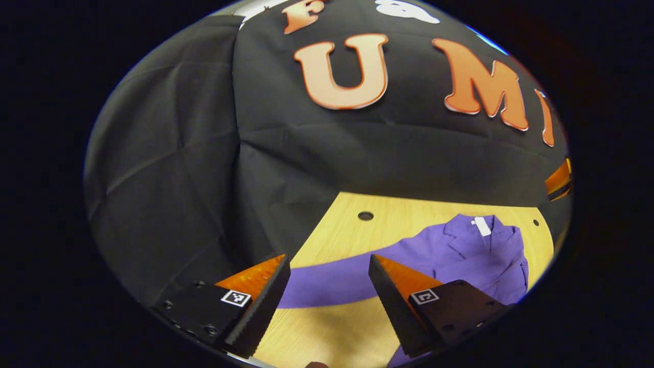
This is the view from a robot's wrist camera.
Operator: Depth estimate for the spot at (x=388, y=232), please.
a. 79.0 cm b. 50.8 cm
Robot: b.
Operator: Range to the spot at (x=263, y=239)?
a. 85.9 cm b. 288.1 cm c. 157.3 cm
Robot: a.
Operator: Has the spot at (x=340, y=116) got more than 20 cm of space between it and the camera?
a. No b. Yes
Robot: b.
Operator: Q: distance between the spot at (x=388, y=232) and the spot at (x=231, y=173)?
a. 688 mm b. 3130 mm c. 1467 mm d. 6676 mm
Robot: a.
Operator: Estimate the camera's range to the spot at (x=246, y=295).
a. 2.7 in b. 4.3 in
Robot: a.
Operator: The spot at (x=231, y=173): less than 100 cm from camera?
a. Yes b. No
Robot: a.
